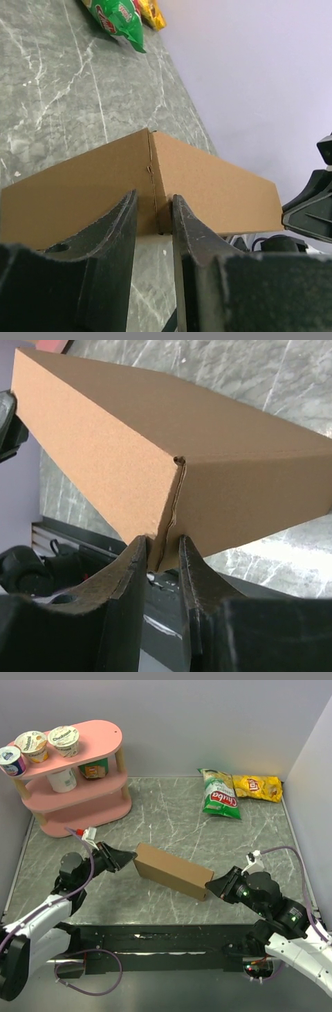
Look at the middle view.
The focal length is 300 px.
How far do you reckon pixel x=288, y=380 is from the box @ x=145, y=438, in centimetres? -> 20.7
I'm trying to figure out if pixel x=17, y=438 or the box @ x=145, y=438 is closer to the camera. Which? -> box @ x=145, y=438
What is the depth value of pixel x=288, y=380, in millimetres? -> 280
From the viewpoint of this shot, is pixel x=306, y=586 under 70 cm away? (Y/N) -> Y
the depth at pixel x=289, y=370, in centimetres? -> 27.9
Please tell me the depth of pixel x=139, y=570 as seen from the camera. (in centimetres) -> 9.8
